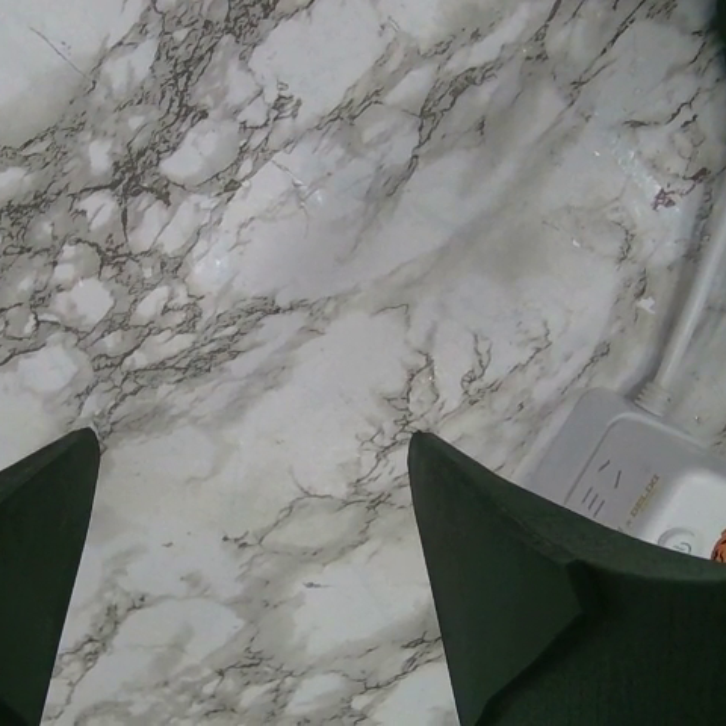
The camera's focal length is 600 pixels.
Do you know how far the fingertips are from the white power strip at 617,468? I need it in centimetres. Round it. Leave out the unit.
Answer:
17
Along the approach axis, how far is the marble at 262,241 ahead of the jaws? I need it in centimetres. Round it. Leave out the unit.
Answer:
14
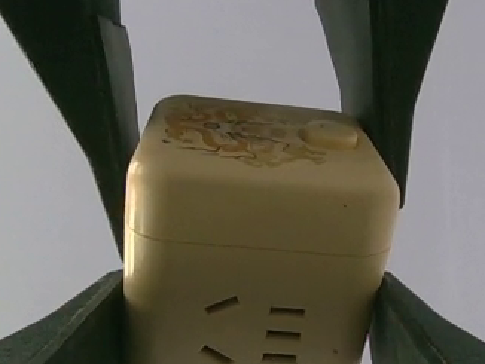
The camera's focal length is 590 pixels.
Do you know how far the fingertips are from the white charger at 264,204? I need it in centimetres. Round it. Leave out the unit.
Answer:
4
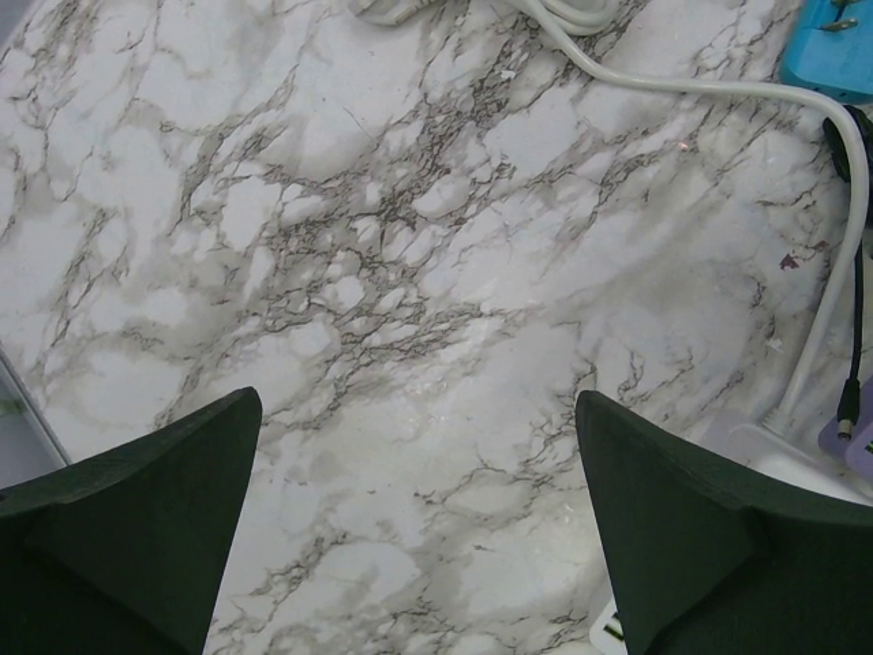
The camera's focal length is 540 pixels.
Do you know how far the fingertips are from the purple power strip at 853,450? I need it in centimetres. Round it. Leave out the unit.
Answer:
25
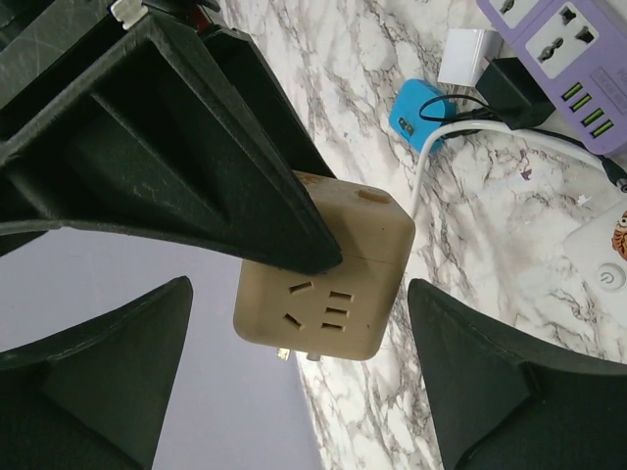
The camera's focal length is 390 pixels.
Do you know how far the fingertips are from the blue plug adapter at 414,129? I need it in centimetres. Round it. Leave out the unit.
Answer:
28
